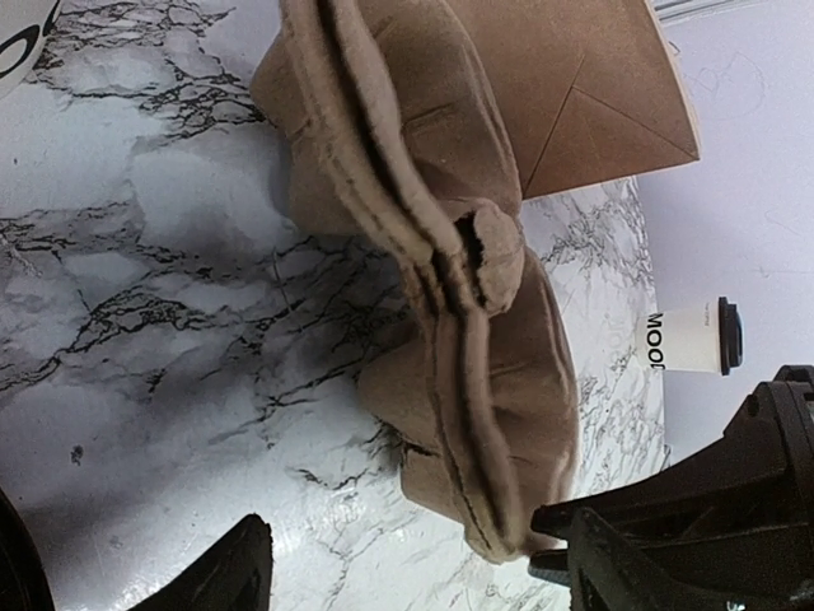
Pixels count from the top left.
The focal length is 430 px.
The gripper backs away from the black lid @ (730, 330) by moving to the left.
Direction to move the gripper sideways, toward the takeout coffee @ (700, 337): right.
